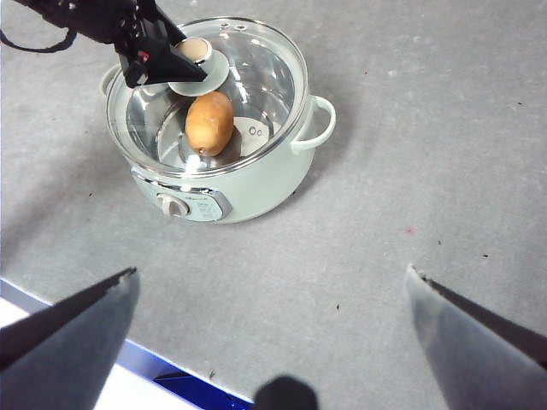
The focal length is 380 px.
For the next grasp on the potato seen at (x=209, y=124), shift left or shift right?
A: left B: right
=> A: left
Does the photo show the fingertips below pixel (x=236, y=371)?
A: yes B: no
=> B: no
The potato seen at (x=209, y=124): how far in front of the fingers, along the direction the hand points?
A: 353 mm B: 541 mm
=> A: 353 mm
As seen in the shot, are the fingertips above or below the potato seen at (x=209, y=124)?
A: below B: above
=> A: below
